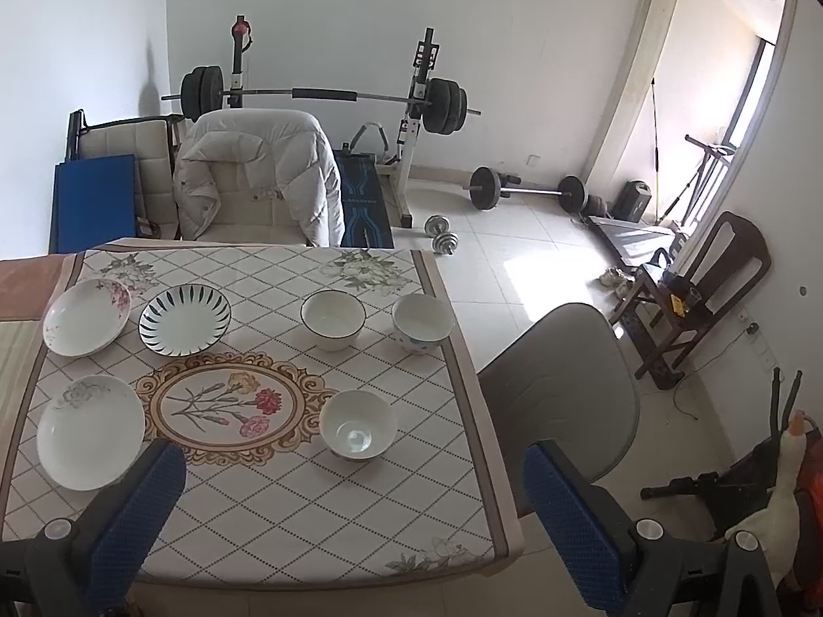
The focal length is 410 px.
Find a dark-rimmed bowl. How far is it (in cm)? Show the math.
Location: (333, 318)
Endpoints: (311, 333), (359, 301)
Size in pixels = √((359 - 311)² + (333 - 301)²) = 58 px
Physical size ≈ 10.6 cm
Distance from the camera = focal length × physical size / size in pixels = 410 × 10.6 / 58 = 74.9 cm
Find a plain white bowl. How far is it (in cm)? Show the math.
Location: (358, 423)
Endpoints: (318, 425), (397, 425)
Size in pixels = 397 - 318 = 79 px
Physical size ≈ 12.0 cm
Distance from the camera = focal length × physical size / size in pixels = 410 × 12.0 / 79 = 62.3 cm
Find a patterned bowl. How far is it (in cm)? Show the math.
Location: (422, 323)
Endpoints: (392, 325), (451, 318)
Size in pixels = √((451 - 392)² + (325 - 318)²) = 59 px
Physical size ≈ 11.6 cm
Distance from the camera = focal length × physical size / size in pixels = 410 × 11.6 / 59 = 80.6 cm
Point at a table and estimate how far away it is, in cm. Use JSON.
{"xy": [290, 504], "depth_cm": 54.5}
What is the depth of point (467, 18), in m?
1.829
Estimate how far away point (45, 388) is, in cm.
59.5
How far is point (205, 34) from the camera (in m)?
1.804
